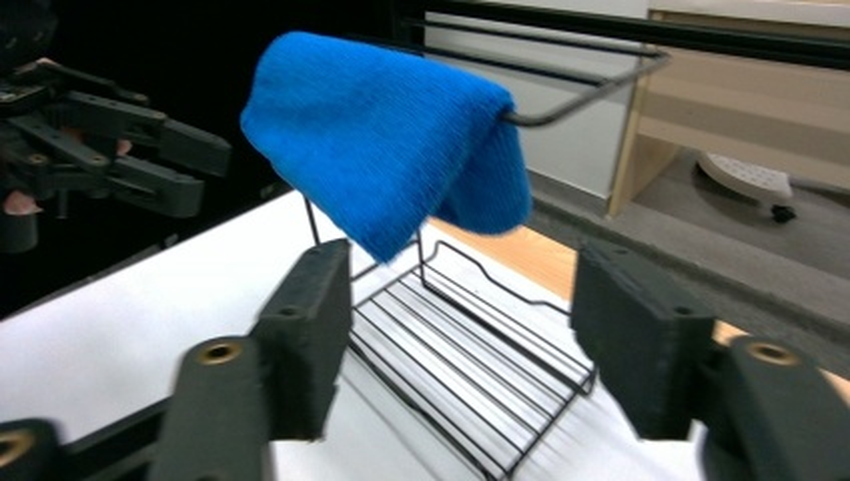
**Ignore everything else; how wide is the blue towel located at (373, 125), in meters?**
Best guess: 0.07 m.

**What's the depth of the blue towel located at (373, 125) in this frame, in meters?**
That's 0.17 m.

